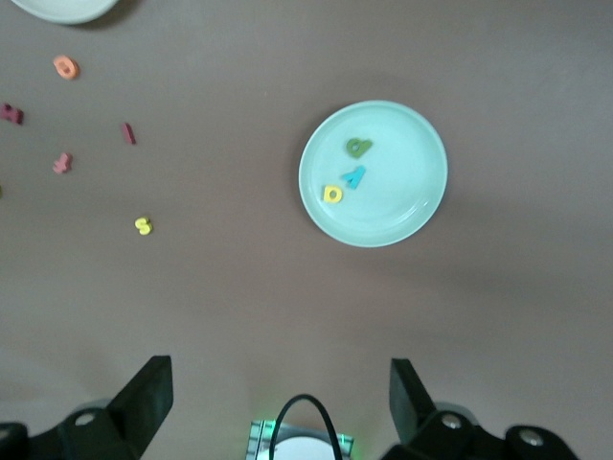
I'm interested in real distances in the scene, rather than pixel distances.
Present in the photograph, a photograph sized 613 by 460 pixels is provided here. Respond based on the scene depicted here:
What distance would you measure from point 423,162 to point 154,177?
386 millimetres

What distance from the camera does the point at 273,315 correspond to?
615 mm

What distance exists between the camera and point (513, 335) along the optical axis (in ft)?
1.97

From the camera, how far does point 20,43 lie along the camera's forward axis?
48.9 cm

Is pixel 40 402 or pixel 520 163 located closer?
pixel 520 163

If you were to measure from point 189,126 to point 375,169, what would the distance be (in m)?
0.27

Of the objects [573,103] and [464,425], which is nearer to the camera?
[464,425]

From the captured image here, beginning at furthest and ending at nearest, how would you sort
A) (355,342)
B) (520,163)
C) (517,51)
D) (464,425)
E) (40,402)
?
(40,402) → (355,342) → (520,163) → (517,51) → (464,425)

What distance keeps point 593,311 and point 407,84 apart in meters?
0.46

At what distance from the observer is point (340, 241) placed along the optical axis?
56.2 cm

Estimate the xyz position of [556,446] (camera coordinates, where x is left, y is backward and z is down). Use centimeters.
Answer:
(-6.2, -9.3, 5.4)

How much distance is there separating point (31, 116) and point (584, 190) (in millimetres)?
790

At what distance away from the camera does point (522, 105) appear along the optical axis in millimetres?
482

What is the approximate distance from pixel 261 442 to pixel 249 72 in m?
0.66

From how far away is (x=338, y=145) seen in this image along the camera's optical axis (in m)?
0.51

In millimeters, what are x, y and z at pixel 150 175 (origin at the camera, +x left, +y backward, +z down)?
(232, -543, -82)

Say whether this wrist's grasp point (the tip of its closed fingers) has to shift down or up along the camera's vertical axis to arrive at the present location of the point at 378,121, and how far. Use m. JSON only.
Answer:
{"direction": "up", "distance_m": 0.206}

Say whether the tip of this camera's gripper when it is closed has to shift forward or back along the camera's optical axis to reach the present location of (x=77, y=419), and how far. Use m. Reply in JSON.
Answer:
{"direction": "back", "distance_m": 0.059}

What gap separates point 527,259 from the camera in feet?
1.82

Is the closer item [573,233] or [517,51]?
[517,51]

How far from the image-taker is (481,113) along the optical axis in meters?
0.49

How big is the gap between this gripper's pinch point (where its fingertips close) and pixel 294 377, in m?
0.53

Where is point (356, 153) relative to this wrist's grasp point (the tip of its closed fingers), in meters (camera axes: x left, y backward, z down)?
(-0.076, -0.344, -0.166)

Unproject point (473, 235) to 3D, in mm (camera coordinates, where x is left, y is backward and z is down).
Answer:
(-244, -547, 6)

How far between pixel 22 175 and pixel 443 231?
25.11 inches

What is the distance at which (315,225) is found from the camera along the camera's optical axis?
0.56 meters

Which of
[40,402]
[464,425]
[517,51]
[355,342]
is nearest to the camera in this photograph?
[464,425]
